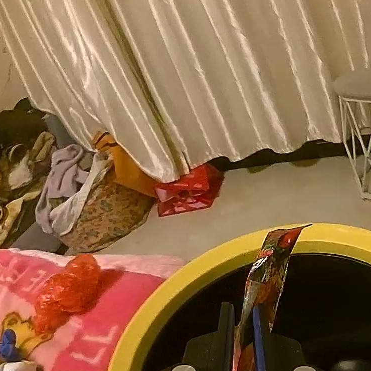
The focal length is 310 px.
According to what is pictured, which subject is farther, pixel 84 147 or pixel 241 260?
pixel 84 147

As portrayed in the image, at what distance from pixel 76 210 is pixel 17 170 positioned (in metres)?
0.566

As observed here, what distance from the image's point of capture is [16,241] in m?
1.602

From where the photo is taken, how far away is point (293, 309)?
0.270m

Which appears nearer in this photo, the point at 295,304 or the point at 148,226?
the point at 295,304

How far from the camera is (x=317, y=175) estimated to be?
4.211 ft

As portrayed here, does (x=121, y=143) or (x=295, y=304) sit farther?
(x=121, y=143)

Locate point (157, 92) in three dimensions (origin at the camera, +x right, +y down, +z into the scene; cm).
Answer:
(-15.0, -46.0, 146.5)

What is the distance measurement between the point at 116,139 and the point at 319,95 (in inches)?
38.82

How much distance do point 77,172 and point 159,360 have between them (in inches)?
57.36

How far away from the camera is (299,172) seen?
1371mm

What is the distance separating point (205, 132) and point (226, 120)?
14.2cm

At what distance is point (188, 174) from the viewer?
1595 millimetres

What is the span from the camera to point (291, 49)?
3.627ft

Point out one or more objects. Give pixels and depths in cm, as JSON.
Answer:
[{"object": "thin red wrapper", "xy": [270, 274], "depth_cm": 12.4}, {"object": "red bag", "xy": [190, 194], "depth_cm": 156.9}, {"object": "basket", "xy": [100, 204], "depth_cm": 151.7}]

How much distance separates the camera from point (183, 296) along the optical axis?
27.6cm

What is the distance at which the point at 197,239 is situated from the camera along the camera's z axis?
132.1 centimetres

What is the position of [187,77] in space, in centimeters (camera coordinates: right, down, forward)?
(-0.9, -50.3, 138.2)
